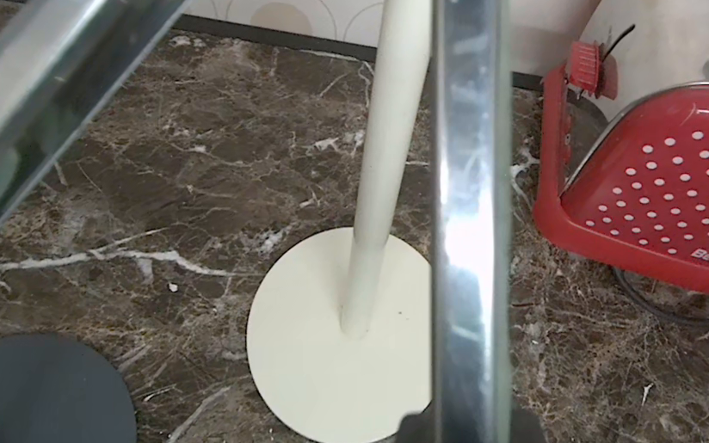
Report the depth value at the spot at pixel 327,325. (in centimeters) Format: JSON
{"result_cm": 42.1}
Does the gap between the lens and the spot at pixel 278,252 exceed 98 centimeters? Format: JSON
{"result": false}
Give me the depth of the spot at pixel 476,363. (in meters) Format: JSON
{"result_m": 0.078}
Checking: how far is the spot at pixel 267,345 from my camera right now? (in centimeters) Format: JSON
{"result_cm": 41.3}
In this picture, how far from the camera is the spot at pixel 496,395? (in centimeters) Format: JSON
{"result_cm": 7.9}
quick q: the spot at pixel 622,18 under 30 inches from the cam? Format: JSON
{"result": true}
